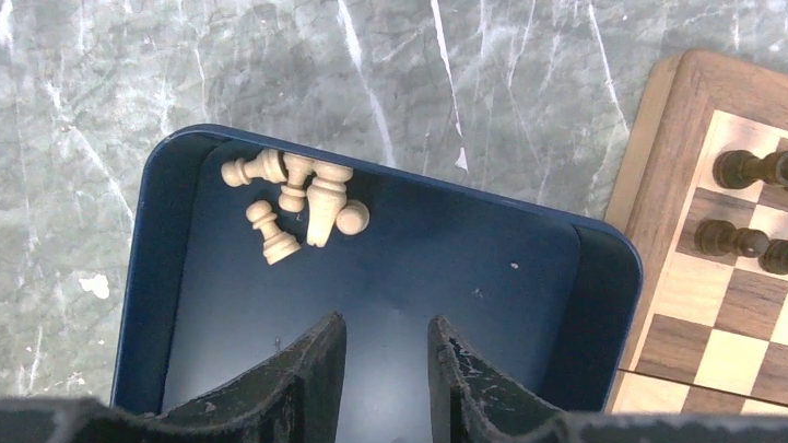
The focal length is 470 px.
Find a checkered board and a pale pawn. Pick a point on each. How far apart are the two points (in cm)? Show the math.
Checkered board: at (752, 347), depth ≈ 22.2 cm
Pale pawn: at (282, 245), depth ≈ 20.6 cm
Gap across the image ≈ 22.4 cm
Depth gap = 22.2 - 20.6 = 1.6 cm
Total distance = sqrt(gap across the image^2 + depth gap^2) = sqrt(22.4^2 + 1.6^2) = 22.5 cm
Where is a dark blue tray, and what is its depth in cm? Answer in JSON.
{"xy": [489, 259], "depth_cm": 22.8}
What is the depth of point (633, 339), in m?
0.217
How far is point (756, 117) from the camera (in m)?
0.203
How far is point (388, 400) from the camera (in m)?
0.238
